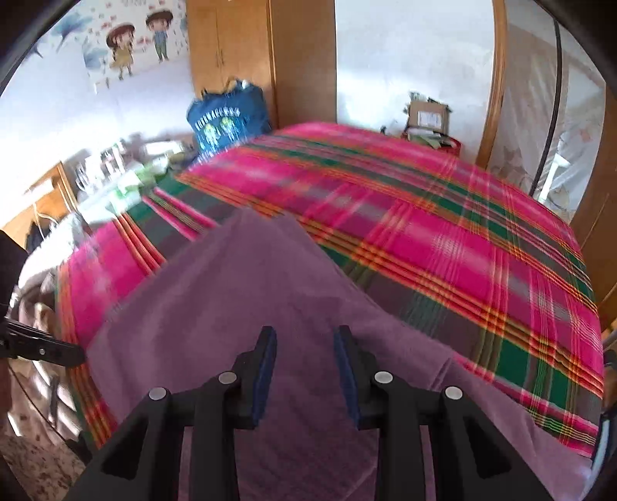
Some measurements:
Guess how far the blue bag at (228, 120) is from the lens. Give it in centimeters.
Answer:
67.5 centimeters
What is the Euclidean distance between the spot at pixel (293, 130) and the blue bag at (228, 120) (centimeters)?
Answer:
33.1 centimeters
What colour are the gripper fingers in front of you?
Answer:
Black
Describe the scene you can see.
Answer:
A plaid-covered bed fills much of the view, with a crumpled, plain mauve cloth lying on it in front of black gripper fingers. A blue bag and a small cardboard box sit towards the back, near a wooden cabinet. On the left there is a cluttered area, and a wall decoration with two cartoon children is above it.
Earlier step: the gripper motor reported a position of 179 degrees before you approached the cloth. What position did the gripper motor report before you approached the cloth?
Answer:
The gripper motor reported a position of 179 degrees.
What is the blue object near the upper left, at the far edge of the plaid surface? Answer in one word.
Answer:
Bag
